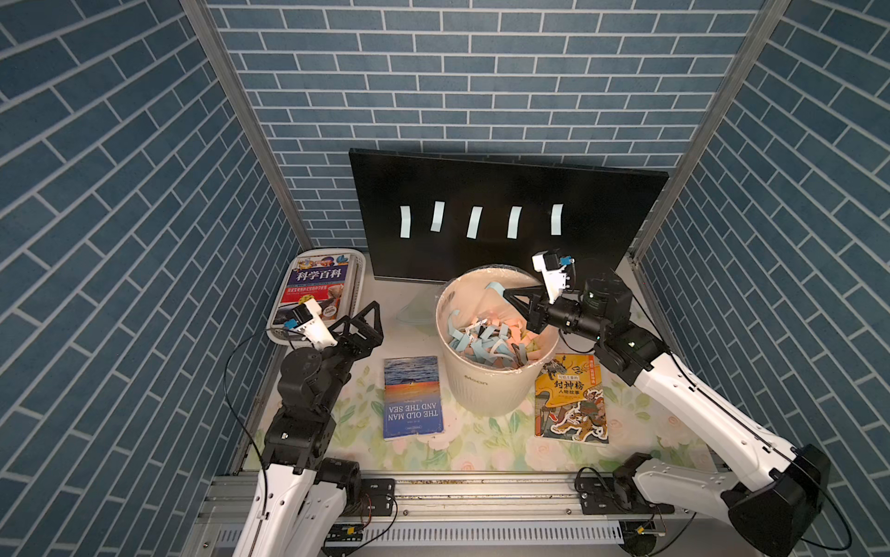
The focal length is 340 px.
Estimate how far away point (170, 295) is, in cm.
65.1
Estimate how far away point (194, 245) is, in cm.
71.6
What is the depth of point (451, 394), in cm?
89.9
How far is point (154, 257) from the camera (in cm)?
61.3
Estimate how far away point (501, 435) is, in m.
0.84
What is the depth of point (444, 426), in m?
0.85
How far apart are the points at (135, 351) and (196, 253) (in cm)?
22.4
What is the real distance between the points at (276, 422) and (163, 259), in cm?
39.8
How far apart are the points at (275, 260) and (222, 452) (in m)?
0.52
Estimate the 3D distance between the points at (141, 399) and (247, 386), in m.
0.31
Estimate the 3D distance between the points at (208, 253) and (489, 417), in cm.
75.9
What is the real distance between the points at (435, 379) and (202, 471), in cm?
54.3
